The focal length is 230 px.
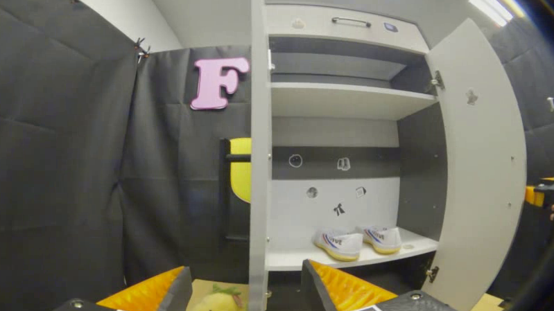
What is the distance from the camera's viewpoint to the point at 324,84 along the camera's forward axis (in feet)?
1.702

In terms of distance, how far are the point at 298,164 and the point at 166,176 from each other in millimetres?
622

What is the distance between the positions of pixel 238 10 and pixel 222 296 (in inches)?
118.70

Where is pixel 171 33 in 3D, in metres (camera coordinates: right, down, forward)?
(-1.343, -1.890, 2.314)

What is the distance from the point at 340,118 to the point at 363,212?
42.5 centimetres

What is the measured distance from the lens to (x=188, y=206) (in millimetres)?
952

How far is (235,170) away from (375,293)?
3.054 feet

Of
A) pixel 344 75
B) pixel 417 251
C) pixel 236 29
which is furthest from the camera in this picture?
pixel 236 29

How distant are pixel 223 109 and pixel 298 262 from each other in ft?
2.835

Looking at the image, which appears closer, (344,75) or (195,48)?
(344,75)

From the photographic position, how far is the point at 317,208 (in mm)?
804

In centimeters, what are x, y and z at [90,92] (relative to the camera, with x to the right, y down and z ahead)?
(-83.1, -33.7, 70.4)

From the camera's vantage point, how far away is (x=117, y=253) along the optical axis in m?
0.764

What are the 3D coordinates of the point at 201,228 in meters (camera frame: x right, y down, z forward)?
(-0.345, 0.394, 0.943)

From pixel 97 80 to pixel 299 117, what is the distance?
0.963 m

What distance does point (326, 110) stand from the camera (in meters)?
0.727

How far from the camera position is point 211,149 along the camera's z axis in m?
1.016

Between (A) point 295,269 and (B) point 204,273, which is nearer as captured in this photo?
(A) point 295,269

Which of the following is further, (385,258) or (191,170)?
(191,170)

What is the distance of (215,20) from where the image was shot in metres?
2.323

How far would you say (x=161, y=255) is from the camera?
0.895m

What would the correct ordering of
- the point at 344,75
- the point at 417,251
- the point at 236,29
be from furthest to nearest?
1. the point at 236,29
2. the point at 344,75
3. the point at 417,251

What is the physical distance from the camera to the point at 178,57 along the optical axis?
3.625ft
